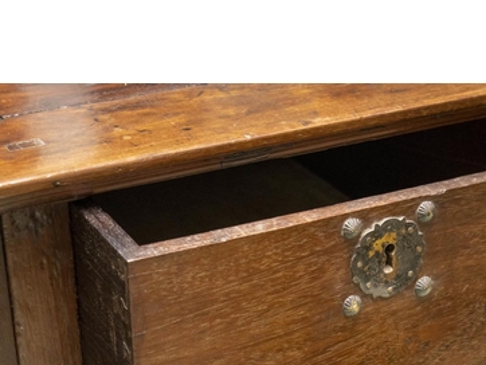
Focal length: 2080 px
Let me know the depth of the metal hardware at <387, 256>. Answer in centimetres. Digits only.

179.6

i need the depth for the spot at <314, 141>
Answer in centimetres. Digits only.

183.4

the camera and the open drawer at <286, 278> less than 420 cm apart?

yes

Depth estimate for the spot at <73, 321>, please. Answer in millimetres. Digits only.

1832

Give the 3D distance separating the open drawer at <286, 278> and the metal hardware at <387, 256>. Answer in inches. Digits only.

3.8

